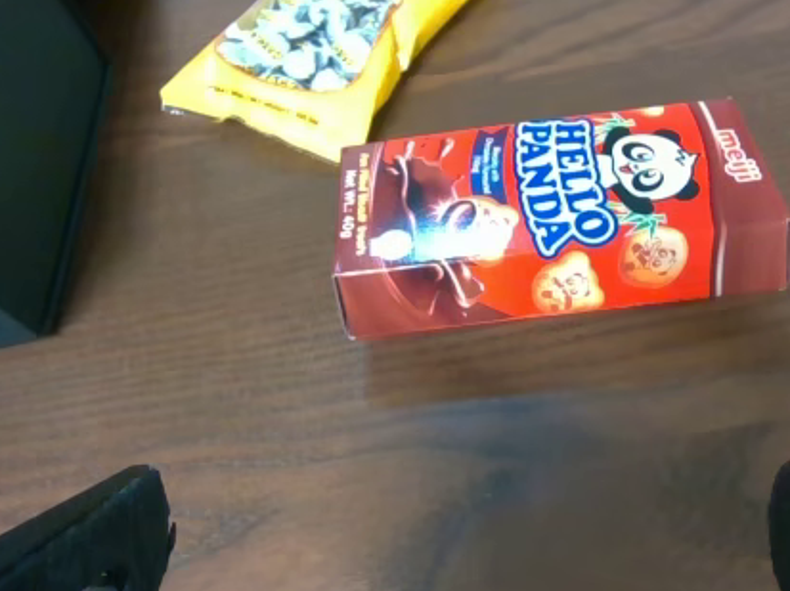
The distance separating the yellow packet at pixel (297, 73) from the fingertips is 24 centimetres.
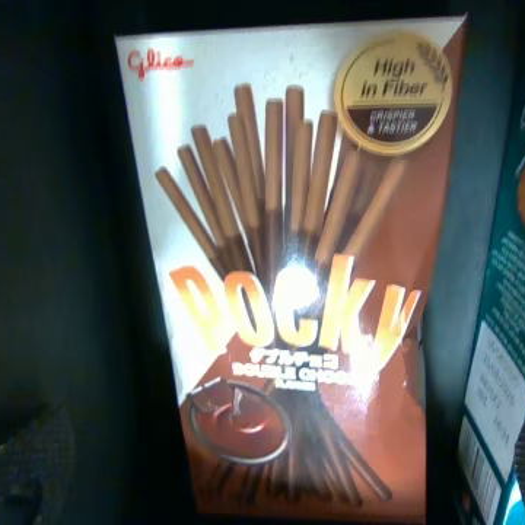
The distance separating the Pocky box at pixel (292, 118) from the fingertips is 7 centimetres.
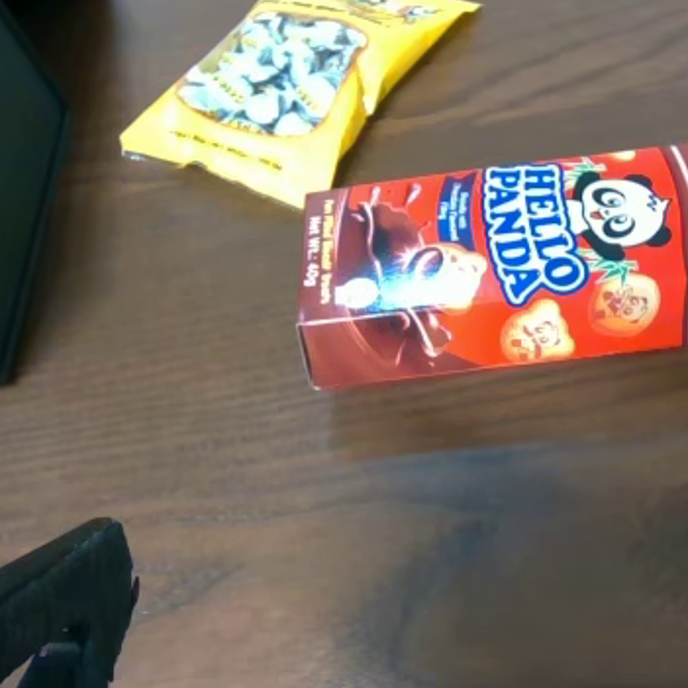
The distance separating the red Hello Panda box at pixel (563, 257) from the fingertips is 12 centimetres.
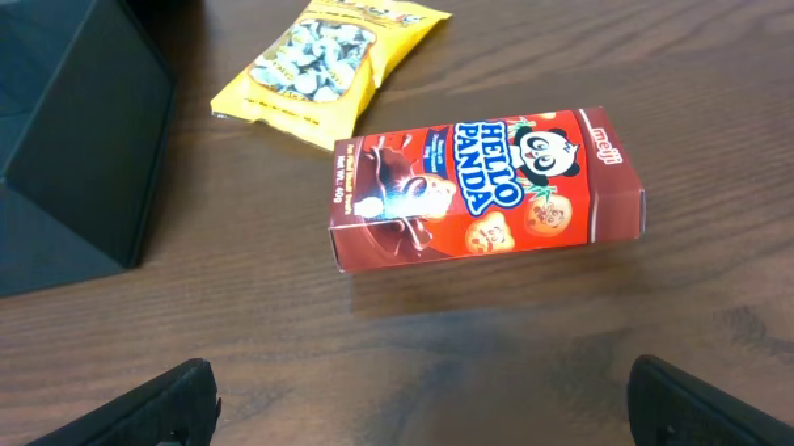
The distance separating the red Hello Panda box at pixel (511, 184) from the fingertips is 12 centimetres.
